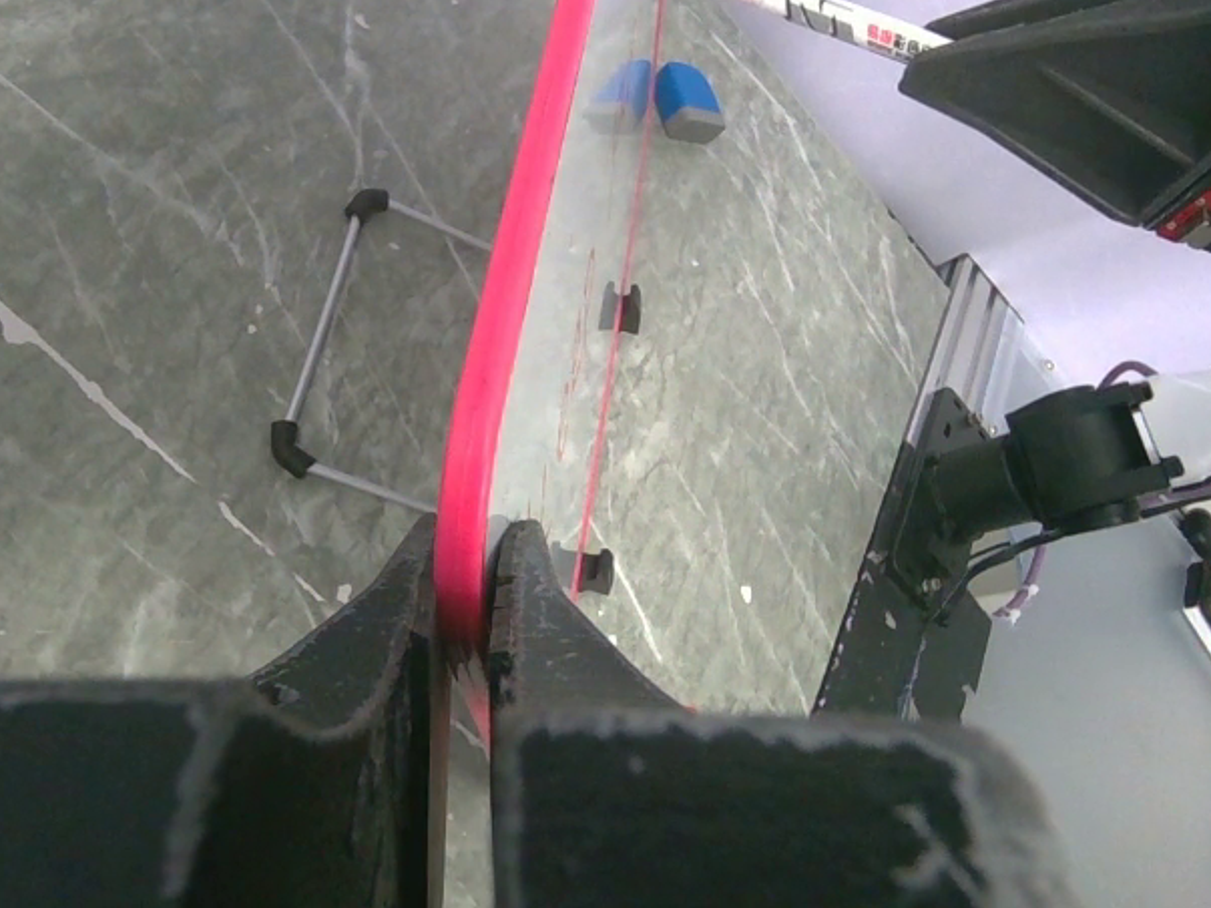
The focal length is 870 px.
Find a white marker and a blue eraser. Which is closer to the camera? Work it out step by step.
White marker: at (816, 11), depth ≈ 25.6 cm
Blue eraser: at (691, 121), depth ≈ 58.9 cm
Compare the depths: 25.6 < 58.9
Closer to the camera: white marker
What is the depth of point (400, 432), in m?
0.40
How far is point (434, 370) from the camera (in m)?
0.42
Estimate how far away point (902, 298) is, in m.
0.71
